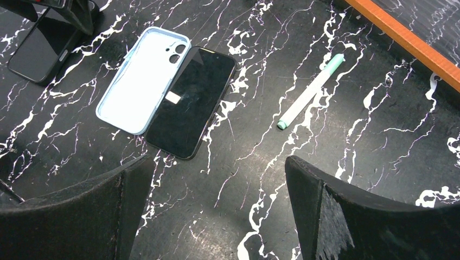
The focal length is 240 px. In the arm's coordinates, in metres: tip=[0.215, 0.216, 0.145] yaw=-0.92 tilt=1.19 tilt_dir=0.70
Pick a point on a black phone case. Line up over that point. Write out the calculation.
Black phone case: pixel (43, 82)
Spot straight below the gripper: (237, 182)
Gap right in the picture: about -0.274 m
Gap up in the picture: about 0.144 m
Picture right, in the arm's axes = (cos(yaw), sin(yaw)) = (cos(-0.92), sin(-0.92)) = (0.606, -0.796)
Picture up, in the arm's axes = (-sin(yaw), cos(yaw)) = (0.796, 0.606)
Move = gap right * picture right + gap up * picture up = -0.274 * (0.606, -0.796) + 0.144 * (0.796, 0.606) = (-0.051, 0.305) m
Target = tip + move = (0.215, 0.216) + (-0.051, 0.305) = (0.164, 0.521) m
Length of the move = sqrt((-0.051)^2 + 0.305^2) = 0.309 m
Already lined up (within 0.02 m)? 0.309 >= 0.02, so no
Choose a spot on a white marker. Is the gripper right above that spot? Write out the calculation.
White marker: pixel (315, 86)
Spot straight below the gripper: (237, 182)
Gap right in the picture: about 0.100 m
Gap up in the picture: about 0.113 m
Picture right, in the arm's axes = (cos(yaw), sin(yaw)) = (cos(-0.92), sin(-0.92)) = (0.606, -0.796)
Picture up, in the arm's axes = (-sin(yaw), cos(yaw)) = (0.796, 0.606)
Move = gap right * picture right + gap up * picture up = 0.100 * (0.606, -0.796) + 0.113 * (0.796, 0.606) = (0.151, -0.011) m
Target = tip + move = (0.215, 0.216) + (0.151, -0.011) = (0.366, 0.205) m
Length of the move = sqrt(0.151^2 + (-0.011)^2) = 0.151 m
Lined up (within 0.02 m)? 0.151 >= 0.02, so no
